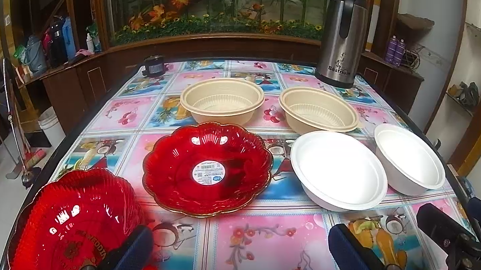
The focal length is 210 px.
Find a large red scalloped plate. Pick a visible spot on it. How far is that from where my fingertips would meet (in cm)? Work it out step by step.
Where the fingertips would meet: at (240, 220), depth ≈ 13.1 cm
Large red scalloped plate: at (204, 170), depth ≈ 26.3 cm
Ahead = object depth - fingertip depth = 26.3 - 13.1 = 13.2 cm
Right of the fingertips ≈ -4.6 cm
Down from the fingertips ≈ -2.9 cm
Distance = √(ahead² + right² + down²) = √(13.2² + (-4.6)² + (-2.9)²) = 14.3 cm
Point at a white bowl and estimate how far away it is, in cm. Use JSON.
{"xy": [339, 173], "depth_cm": 27.1}
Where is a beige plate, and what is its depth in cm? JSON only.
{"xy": [311, 109], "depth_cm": 37.3}
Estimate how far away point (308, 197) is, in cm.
23.7
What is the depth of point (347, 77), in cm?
47.6
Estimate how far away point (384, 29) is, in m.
0.962
